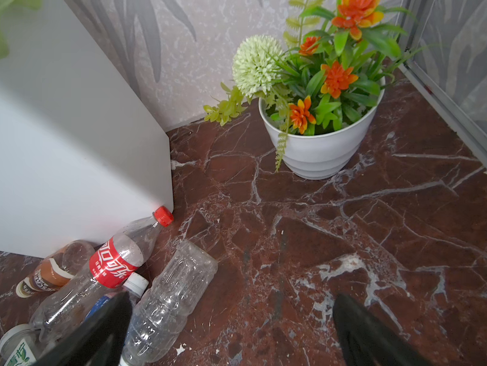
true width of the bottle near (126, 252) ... 5.4 centimeters
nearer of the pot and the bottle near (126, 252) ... the pot
